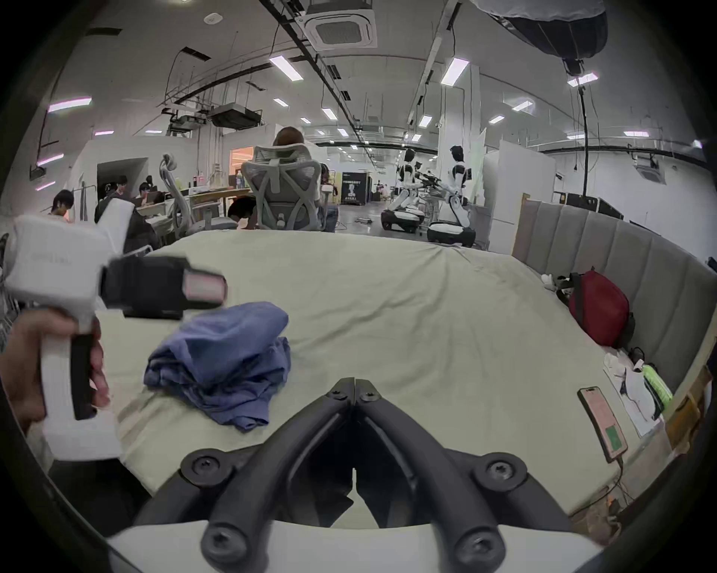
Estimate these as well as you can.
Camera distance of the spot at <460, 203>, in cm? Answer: 267.1
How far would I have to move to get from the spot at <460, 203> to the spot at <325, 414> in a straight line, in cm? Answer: 323.3
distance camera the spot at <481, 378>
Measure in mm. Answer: 276
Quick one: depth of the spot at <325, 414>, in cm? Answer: 7.4
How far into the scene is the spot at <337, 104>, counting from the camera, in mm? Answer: 5341
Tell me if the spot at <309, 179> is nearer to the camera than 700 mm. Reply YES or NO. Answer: NO
